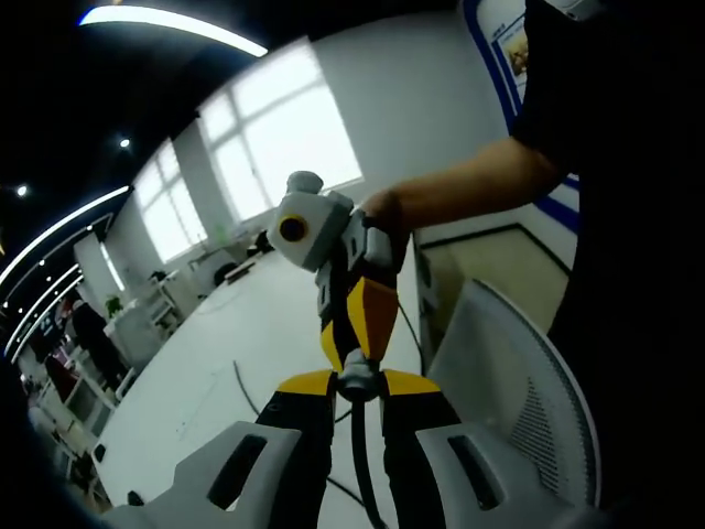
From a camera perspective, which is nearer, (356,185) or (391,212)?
(391,212)

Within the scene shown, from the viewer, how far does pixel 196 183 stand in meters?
2.301

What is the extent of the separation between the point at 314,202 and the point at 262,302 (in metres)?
0.790

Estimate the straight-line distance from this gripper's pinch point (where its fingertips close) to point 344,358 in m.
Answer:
0.024

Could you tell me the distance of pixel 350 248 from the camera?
183 mm

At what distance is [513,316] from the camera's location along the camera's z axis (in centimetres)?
18.0

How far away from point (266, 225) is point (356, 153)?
4.146 ft

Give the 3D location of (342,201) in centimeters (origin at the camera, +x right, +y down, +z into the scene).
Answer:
(-1.4, -5.9, 20.5)

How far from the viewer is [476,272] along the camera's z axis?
6.031 feet

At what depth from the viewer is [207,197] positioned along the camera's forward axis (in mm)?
2378

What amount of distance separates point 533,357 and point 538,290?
1736 millimetres

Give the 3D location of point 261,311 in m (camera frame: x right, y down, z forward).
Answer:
(-0.359, 0.171, 0.813)

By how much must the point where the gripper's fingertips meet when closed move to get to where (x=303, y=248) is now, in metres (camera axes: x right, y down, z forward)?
(-0.053, -0.075, 0.097)

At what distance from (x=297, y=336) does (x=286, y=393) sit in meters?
0.574

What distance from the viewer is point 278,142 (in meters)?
2.062

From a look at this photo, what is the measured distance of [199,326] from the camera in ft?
2.837

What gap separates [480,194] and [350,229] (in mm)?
174

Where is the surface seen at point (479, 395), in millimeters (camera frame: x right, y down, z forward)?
(145, 152, 216)

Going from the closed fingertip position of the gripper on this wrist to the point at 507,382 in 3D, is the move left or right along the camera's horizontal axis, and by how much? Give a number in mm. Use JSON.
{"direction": "right", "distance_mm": 146}

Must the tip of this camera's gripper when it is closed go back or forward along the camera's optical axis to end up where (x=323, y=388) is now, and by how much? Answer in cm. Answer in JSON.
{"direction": "back", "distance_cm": 2.9}

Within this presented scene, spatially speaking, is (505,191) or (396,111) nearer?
(505,191)

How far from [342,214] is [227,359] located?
654 millimetres

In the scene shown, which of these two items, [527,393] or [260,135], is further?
[260,135]

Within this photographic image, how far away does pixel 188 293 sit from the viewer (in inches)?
102.18

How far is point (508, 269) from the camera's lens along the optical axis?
5.591ft

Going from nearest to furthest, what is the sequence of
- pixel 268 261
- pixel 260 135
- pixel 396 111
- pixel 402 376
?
pixel 402 376 < pixel 268 261 < pixel 396 111 < pixel 260 135

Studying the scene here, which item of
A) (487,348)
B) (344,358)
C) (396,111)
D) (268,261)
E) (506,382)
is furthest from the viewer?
(396,111)
